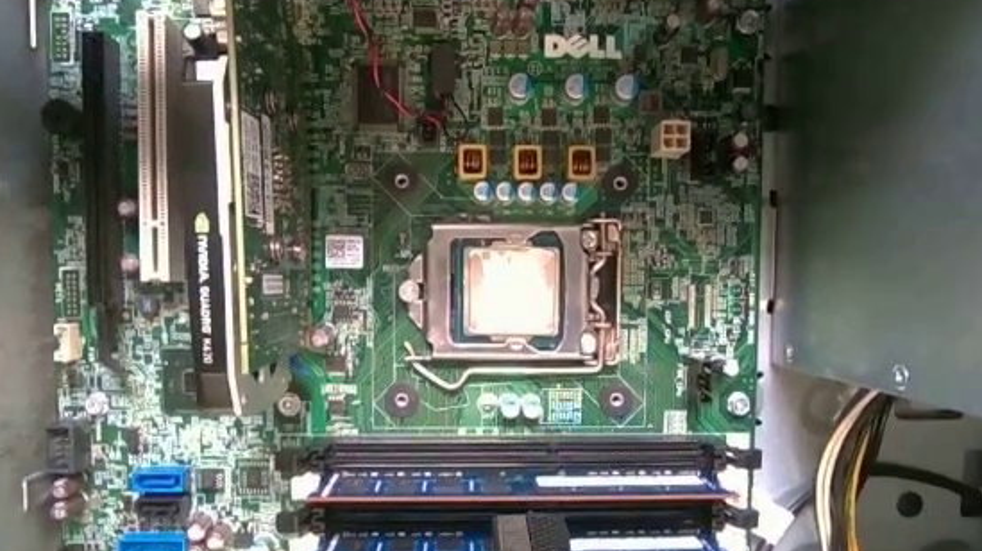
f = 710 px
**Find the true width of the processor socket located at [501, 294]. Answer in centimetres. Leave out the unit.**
4.7

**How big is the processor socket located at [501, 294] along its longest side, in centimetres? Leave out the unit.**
7.6

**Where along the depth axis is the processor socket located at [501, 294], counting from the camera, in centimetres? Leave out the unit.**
24.0

